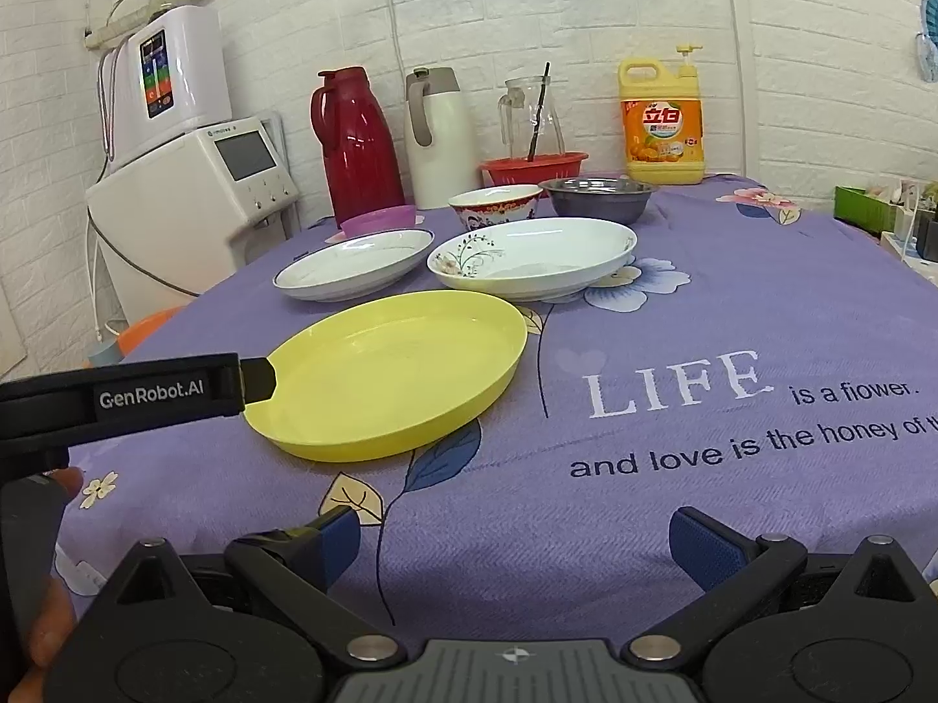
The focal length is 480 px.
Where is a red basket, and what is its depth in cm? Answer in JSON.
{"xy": [509, 170], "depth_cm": 72.6}
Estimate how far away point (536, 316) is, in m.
0.346
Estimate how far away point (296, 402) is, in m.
0.283
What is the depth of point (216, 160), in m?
0.678
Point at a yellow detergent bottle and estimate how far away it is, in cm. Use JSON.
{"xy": [663, 103], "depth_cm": 69.7}
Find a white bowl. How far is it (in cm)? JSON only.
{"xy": [541, 258], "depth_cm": 44.9}
